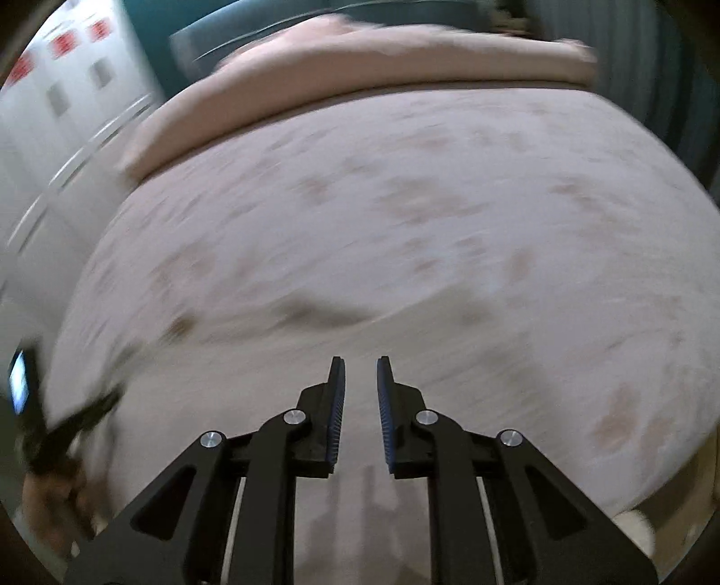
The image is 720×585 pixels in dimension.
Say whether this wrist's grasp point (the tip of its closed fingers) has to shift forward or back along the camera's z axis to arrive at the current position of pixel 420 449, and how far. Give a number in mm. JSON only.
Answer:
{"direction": "back", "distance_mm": 62}

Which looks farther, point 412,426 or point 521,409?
point 521,409

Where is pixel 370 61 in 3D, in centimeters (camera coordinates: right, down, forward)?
(2.8, -59.3, 52.3)

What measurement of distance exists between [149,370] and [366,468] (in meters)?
0.275

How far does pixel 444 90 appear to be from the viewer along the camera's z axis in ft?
1.795

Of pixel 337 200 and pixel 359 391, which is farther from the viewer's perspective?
pixel 337 200

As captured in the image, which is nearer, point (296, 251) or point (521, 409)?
point (521, 409)

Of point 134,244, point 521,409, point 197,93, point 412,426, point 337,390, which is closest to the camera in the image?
point 412,426

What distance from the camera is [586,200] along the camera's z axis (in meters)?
0.262

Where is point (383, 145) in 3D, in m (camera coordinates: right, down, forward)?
(0.039, -0.243, 0.404)

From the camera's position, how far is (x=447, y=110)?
45.7 cm

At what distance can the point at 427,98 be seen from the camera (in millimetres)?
515

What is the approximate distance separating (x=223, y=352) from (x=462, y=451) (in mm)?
252

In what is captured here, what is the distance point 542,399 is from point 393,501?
0.132m

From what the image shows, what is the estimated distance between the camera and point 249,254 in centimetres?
32.2

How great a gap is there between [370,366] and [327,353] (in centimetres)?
3.9

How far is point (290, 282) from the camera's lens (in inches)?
11.06

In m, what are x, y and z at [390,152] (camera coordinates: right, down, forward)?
(0.048, -0.219, 0.386)

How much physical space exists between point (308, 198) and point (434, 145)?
0.212 m

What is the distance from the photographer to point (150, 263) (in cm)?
37.7

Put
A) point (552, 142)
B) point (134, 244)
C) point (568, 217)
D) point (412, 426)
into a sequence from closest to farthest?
point (412, 426) < point (568, 217) < point (552, 142) < point (134, 244)

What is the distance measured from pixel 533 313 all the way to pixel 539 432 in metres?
0.101

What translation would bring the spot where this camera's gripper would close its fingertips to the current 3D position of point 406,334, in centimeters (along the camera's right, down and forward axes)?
(3.7, -0.4, 9.3)

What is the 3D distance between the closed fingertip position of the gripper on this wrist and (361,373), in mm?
87

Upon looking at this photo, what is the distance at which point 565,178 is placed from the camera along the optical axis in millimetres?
292

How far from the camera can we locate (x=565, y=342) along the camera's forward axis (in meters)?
0.185

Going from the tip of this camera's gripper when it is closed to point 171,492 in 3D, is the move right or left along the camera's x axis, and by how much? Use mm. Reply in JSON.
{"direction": "left", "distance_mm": 49}
